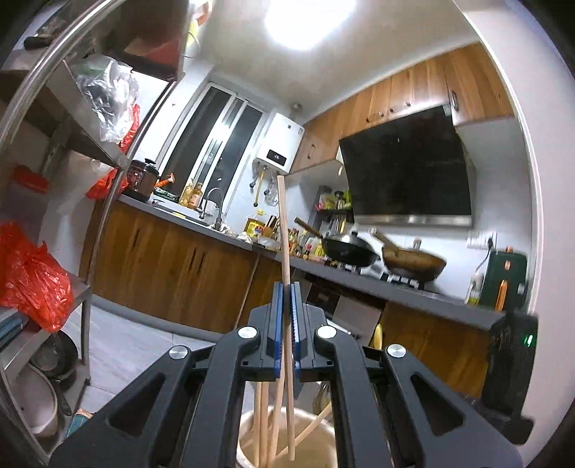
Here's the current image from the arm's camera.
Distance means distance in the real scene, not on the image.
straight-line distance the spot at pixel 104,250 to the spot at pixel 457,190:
2.046 m
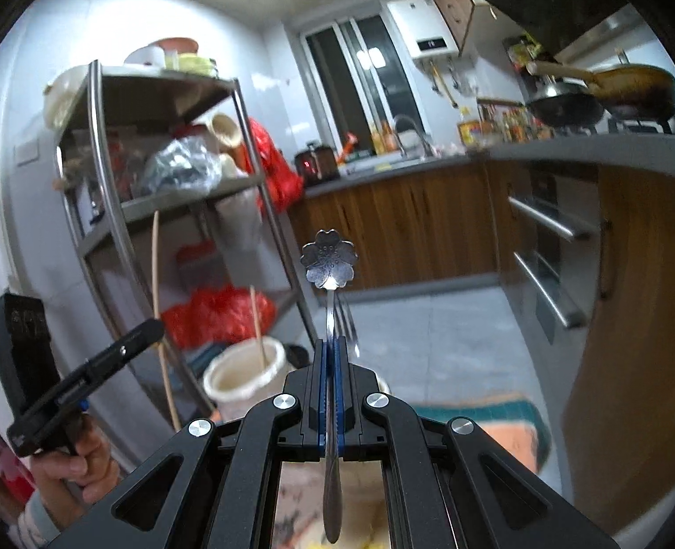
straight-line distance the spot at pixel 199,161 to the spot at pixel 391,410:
0.690 m
